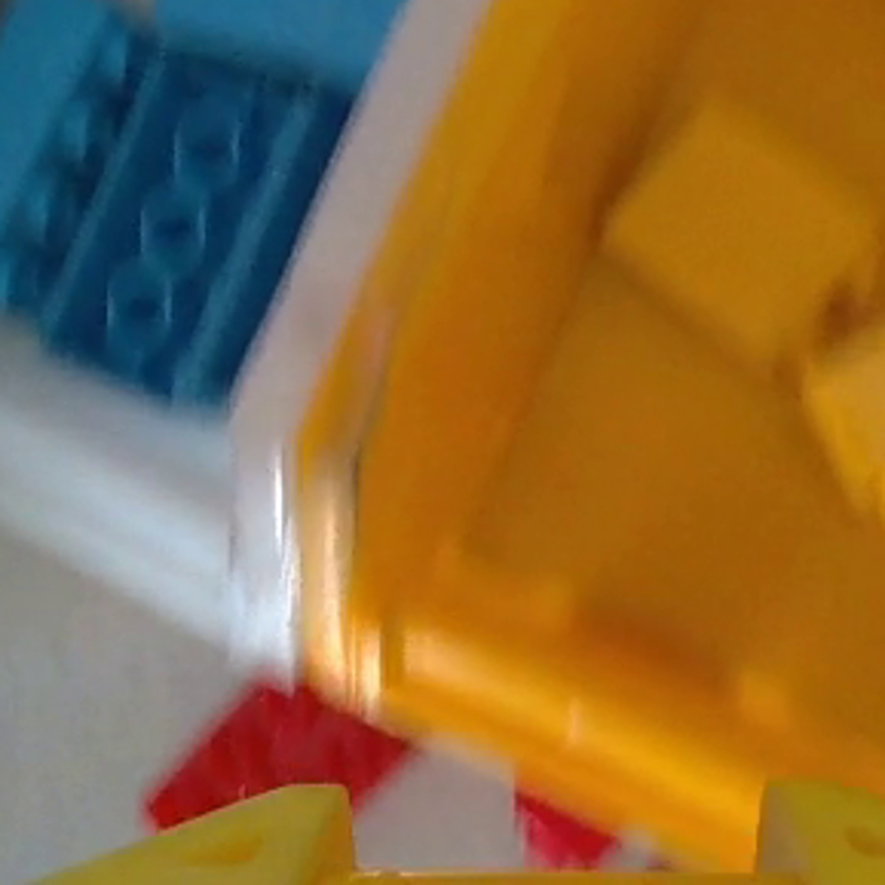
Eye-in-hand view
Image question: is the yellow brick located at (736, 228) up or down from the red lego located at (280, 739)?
Up

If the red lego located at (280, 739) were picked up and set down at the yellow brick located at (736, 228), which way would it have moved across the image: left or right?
Right

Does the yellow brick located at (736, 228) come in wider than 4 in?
No

